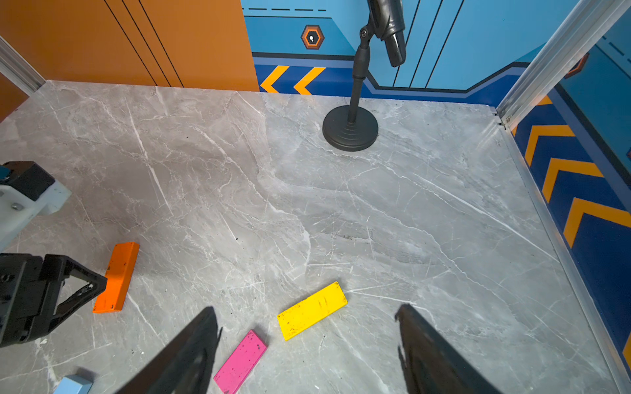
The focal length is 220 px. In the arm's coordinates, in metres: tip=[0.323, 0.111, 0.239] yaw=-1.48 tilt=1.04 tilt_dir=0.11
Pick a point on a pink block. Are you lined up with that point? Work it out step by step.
Pink block: at (231, 376)
Where the gripper would land, going straight down: (315, 336)
Offset right in the image ≈ -0.099 m
Offset up in the image ≈ -0.039 m
Image right, in the arm's axes = (cos(yaw), sin(yaw)) = (cos(-1.48), sin(-1.48)) = (0.091, -0.996)
Image up, in the arm's axes = (-sin(yaw), cos(yaw)) = (0.996, 0.091)
Move = offset right × image right + offset up × image up = -0.099 × (0.091, -0.996) + (-0.039) × (0.996, 0.091) = (-0.048, 0.095) m
Target = tip + move = (0.323, 0.111) + (-0.048, 0.095) = (0.275, 0.206) m
Length of the move = √((-0.048)² + 0.095²) = 0.106 m
Lined up (within 0.02 m)? 0.106 ≥ 0.02, so no
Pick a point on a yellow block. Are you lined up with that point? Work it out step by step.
Yellow block: at (312, 309)
Where the gripper would land, going straight down: (315, 336)
Offset right in the image ≈ -0.005 m
Offset up in the image ≈ 0.027 m
Image right, in the arm's axes = (cos(yaw), sin(yaw)) = (cos(-1.48), sin(-1.48)) = (0.091, -0.996)
Image up, in the arm's axes = (-sin(yaw), cos(yaw)) = (0.996, 0.091)
Move = offset right × image right + offset up × image up = -0.005 × (0.091, -0.996) + 0.027 × (0.996, 0.091) = (0.026, 0.007) m
Target = tip + move = (0.323, 0.111) + (0.026, 0.007) = (0.349, 0.118) m
Length of the move = √(0.026² + 0.007²) = 0.027 m
Lined up (within 0.02 m)? 0.027 ≥ 0.02, so no
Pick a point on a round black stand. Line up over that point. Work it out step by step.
Round black stand: at (351, 137)
Where the gripper would land, going straight down: (315, 336)
Offset right in the image ≈ 0.073 m
Offset up in the image ≈ 0.313 m
Image right, in the arm's axes = (cos(yaw), sin(yaw)) = (cos(-1.48), sin(-1.48)) = (0.091, -0.996)
Image up, in the arm's axes = (-sin(yaw), cos(yaw)) = (0.996, 0.091)
Move = offset right × image right + offset up × image up = 0.073 × (0.091, -0.996) + 0.313 × (0.996, 0.091) = (0.318, -0.044) m
Target = tip + move = (0.323, 0.111) + (0.318, -0.044) = (0.641, 0.067) m
Length of the move = √(0.318² + (-0.044)²) = 0.321 m
Lined up before the move (within 0.02 m)? 0.321 ≥ 0.02, so no
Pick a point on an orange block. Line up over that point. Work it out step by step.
Orange block: at (110, 300)
Where the gripper would land, going straight down: (315, 336)
Offset right in the image ≈ -0.279 m
Offset up in the image ≈ 0.035 m
Image right, in the arm's axes = (cos(yaw), sin(yaw)) = (cos(-1.48), sin(-1.48)) = (0.091, -0.996)
Image up, in the arm's axes = (-sin(yaw), cos(yaw)) = (0.996, 0.091)
Move = offset right × image right + offset up × image up = -0.279 × (0.091, -0.996) + 0.035 × (0.996, 0.091) = (0.009, 0.281) m
Target = tip + move = (0.323, 0.111) + (0.009, 0.281) = (0.332, 0.392) m
Length of the move = √(0.009² + 0.281²) = 0.281 m
Lined up before the move (within 0.02 m)? 0.281 ≥ 0.02, so no
